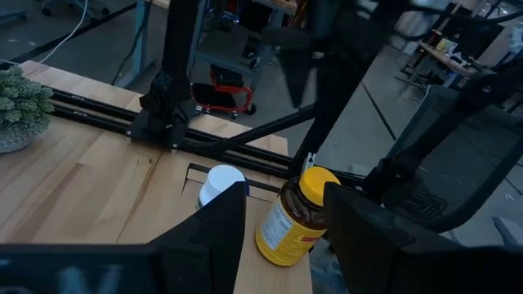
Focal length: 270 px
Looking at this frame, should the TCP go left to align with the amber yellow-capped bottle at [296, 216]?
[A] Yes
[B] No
[B] No
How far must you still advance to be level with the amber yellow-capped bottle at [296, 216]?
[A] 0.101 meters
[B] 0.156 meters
[B] 0.156 meters
